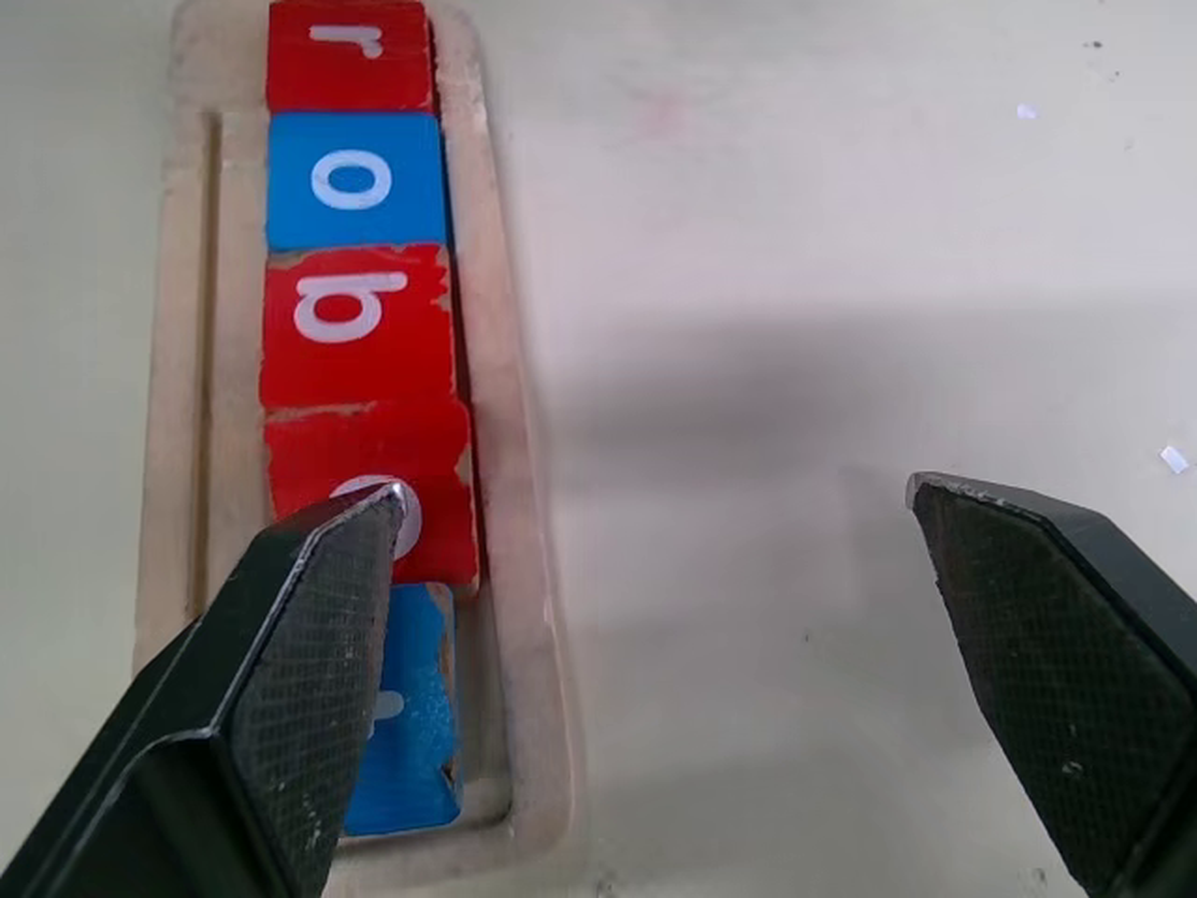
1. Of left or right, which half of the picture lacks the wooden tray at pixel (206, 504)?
Right.
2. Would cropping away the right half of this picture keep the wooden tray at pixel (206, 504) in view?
Yes.
